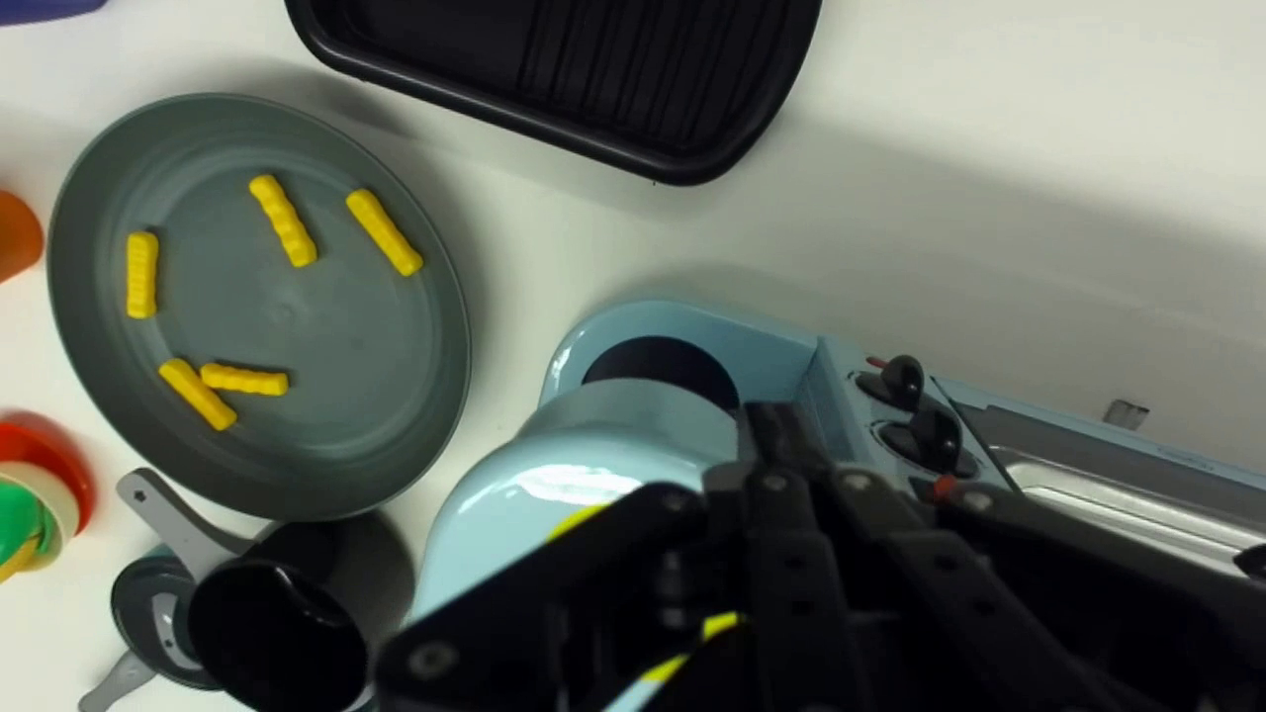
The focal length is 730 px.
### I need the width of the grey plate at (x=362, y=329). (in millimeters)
249

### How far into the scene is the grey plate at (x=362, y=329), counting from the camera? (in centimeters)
43.4

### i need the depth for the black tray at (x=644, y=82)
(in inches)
14.6

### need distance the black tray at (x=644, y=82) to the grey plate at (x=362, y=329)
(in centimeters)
21.8

